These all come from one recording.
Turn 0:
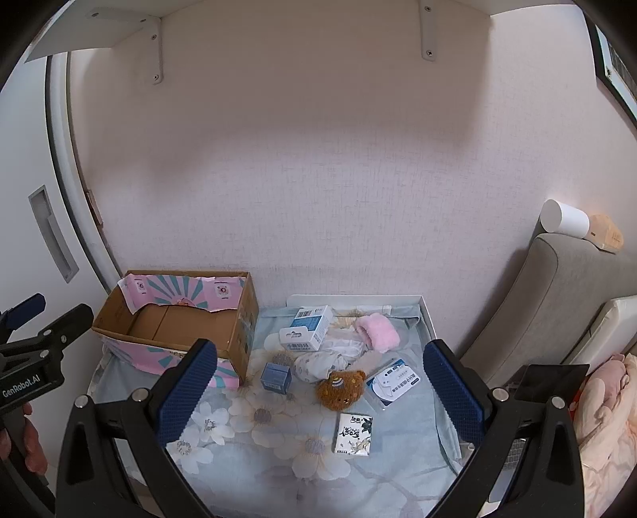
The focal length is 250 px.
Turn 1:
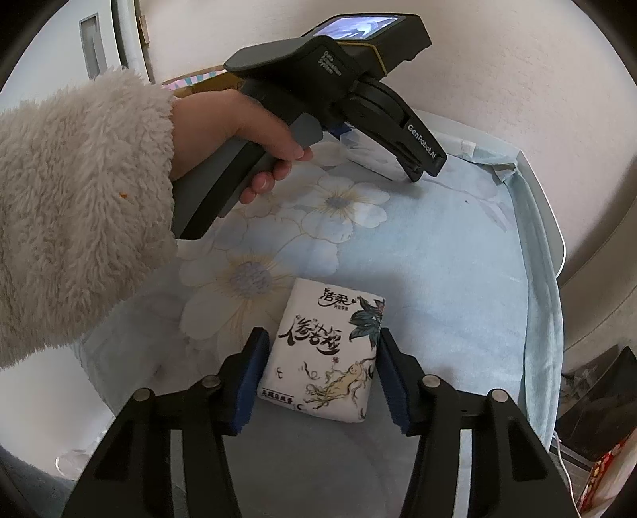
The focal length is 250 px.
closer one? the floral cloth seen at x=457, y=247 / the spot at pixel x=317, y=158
The floral cloth seen at x=457, y=247.
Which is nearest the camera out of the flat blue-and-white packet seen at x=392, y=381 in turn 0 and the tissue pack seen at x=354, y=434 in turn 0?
The tissue pack.
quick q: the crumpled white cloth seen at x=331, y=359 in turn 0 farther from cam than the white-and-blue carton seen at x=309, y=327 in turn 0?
Nope.
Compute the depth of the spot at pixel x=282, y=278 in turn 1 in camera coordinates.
14.3 cm.
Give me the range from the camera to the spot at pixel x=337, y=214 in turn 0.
35.6 cm.
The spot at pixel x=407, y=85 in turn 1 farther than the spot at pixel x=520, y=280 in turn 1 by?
8.2 cm.
